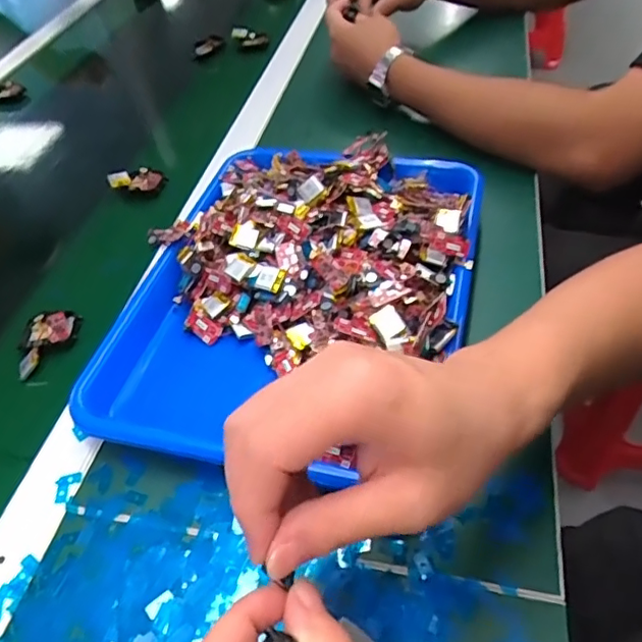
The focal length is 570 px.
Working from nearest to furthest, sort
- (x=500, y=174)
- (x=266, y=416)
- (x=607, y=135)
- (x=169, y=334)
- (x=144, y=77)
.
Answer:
(x=266, y=416) → (x=169, y=334) → (x=607, y=135) → (x=500, y=174) → (x=144, y=77)

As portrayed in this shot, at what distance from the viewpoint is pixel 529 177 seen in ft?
1.87

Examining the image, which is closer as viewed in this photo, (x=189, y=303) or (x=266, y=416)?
(x=266, y=416)

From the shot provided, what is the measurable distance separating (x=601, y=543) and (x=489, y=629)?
0.19 metres

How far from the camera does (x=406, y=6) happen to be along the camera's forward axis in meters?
0.81

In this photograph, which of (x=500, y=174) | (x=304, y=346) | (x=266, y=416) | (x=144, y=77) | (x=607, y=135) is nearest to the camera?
(x=266, y=416)

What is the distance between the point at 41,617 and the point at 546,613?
0.911ft

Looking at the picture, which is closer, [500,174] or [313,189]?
[313,189]

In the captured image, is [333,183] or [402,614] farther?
[333,183]

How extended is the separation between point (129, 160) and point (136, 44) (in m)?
0.25

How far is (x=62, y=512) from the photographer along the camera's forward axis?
1.184 feet

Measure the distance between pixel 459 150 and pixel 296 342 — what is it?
30.0cm

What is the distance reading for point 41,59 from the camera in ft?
3.59

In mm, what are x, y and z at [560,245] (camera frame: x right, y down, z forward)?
(350, -111, 830)

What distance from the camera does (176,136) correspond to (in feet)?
3.91

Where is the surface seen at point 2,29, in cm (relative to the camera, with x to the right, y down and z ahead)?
(-64.1, -58.8, 114.5)

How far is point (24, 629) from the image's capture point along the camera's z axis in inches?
12.45

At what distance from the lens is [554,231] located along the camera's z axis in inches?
32.67

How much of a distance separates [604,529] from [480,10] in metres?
0.70

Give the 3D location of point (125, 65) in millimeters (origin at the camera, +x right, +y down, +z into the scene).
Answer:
(-370, -484, 1078)

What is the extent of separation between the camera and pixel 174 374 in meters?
0.42

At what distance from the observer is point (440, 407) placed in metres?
0.21

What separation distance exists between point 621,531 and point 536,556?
0.558 ft
